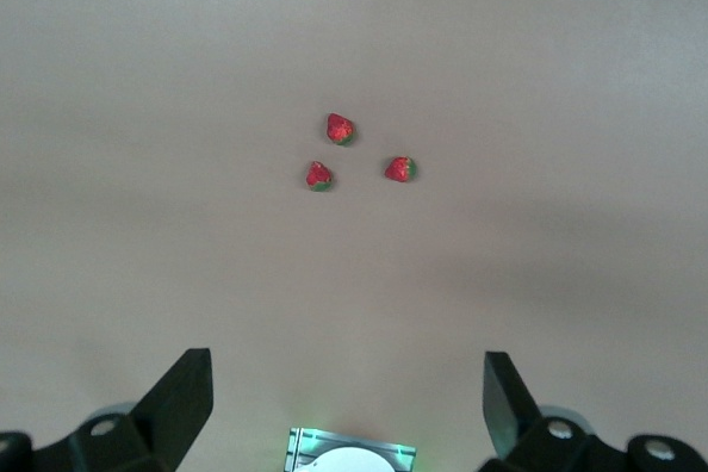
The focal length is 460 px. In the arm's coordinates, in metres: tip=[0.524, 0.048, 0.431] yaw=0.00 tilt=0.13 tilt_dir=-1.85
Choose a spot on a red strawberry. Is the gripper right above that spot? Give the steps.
Red strawberry: pixel (402, 168)
Going straight down, the gripper lands at: (384, 157)
Gap right in the image ~ 0.023 m
Gap up in the image ~ -0.013 m
Image right, in the arm's axes = (cos(yaw), sin(yaw)) = (cos(0.00), sin(0.00)) = (1.000, 0.000)
Image up, in the arm's axes = (-sin(yaw), cos(yaw)) = (0.000, 1.000)
Move = gap right * image right + gap up * image up = 0.023 * (1.000, 0.000) + (-0.013) * (0.000, 1.000) = (0.023, -0.013) m
New position = tip + move = (0.524, 0.048) + (0.023, -0.013) = (0.547, 0.035) m
Length of the move = sqrt(0.023**2 + (-0.013)**2) = 0.026 m
Lined up (within 0.02 m)? 0.026 >= 0.02, so no
